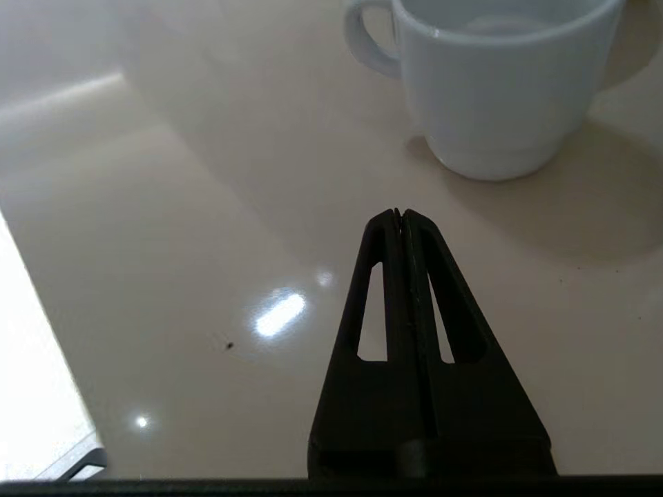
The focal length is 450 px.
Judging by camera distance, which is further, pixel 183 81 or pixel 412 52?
pixel 183 81

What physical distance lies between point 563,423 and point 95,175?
10.98 inches

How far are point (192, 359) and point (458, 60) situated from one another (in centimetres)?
15.5

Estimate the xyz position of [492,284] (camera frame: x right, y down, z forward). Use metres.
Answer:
(0.065, 0.014, 0.175)

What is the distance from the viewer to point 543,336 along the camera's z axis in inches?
6.25

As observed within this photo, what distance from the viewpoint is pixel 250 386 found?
0.588ft

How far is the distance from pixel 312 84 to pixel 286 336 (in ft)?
0.539

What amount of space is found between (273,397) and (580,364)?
0.371ft

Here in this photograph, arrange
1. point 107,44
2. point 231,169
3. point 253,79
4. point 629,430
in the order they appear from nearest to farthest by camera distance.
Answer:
point 629,430
point 231,169
point 253,79
point 107,44

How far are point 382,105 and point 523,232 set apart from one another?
11.2cm

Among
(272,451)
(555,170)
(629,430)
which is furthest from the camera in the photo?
(555,170)

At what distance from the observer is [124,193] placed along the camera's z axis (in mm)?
265

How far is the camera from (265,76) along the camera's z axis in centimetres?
29.4

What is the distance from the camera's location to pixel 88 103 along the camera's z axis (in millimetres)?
331

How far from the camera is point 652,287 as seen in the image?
0.516 ft

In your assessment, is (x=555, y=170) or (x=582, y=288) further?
(x=555, y=170)

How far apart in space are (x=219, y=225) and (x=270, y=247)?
34 millimetres

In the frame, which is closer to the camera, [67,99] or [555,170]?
[555,170]

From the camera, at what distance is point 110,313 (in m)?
0.219

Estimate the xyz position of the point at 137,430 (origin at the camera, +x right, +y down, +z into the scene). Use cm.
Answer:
(-7.6, 7.2, 18.2)

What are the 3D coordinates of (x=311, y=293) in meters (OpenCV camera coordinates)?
(-0.008, 0.019, 0.195)

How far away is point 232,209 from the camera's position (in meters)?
0.235

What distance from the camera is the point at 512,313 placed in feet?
0.547
